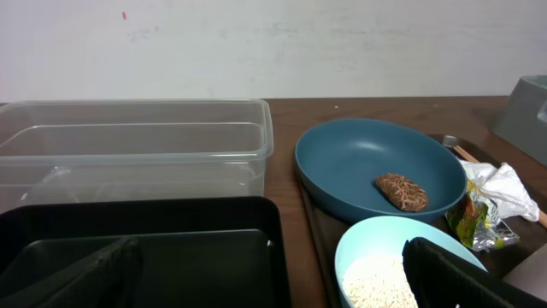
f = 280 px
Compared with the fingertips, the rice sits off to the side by 8.6 centimeters right.
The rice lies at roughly 23.9 centimeters from the camera.
